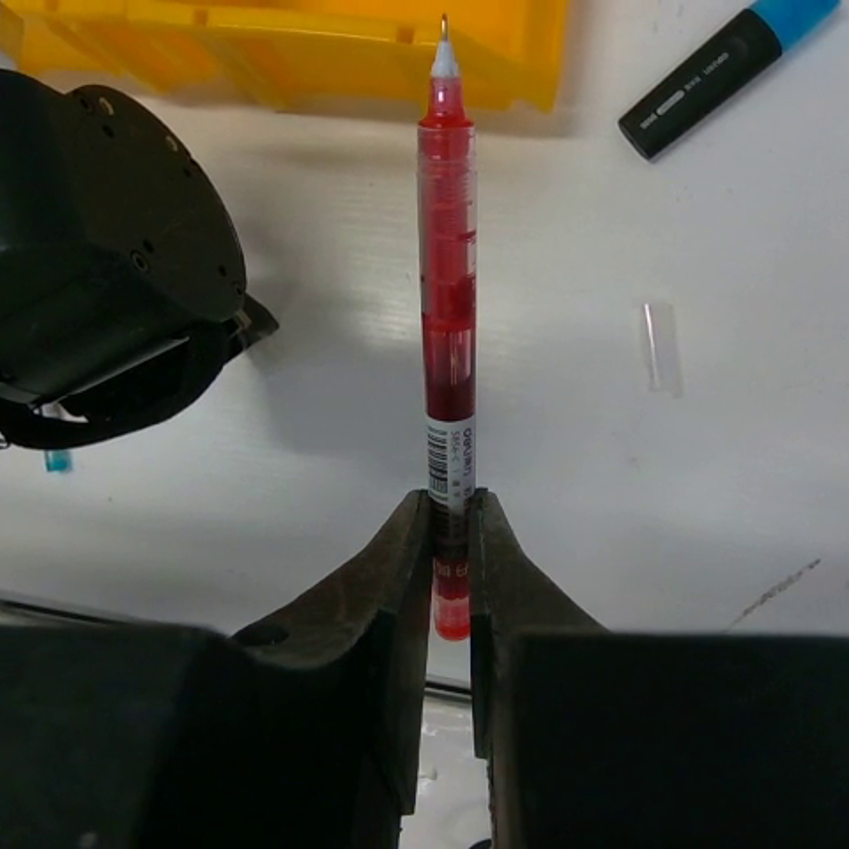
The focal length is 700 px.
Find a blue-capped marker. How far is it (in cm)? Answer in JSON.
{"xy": [764, 30], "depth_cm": 30.5}
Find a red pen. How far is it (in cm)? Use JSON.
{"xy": [446, 137], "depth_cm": 10.6}
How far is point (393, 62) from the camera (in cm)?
29.0
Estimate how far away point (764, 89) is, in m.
0.32
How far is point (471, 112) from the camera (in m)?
0.34
